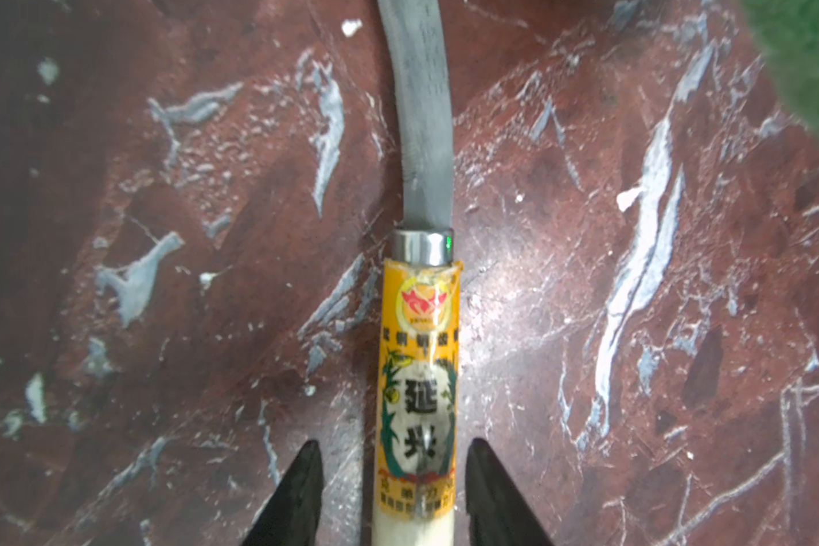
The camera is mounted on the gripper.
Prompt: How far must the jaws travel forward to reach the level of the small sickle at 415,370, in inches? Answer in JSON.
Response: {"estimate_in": 0.4}

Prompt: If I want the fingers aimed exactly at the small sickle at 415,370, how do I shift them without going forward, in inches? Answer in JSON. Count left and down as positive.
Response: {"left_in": -0.2, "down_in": -0.7}

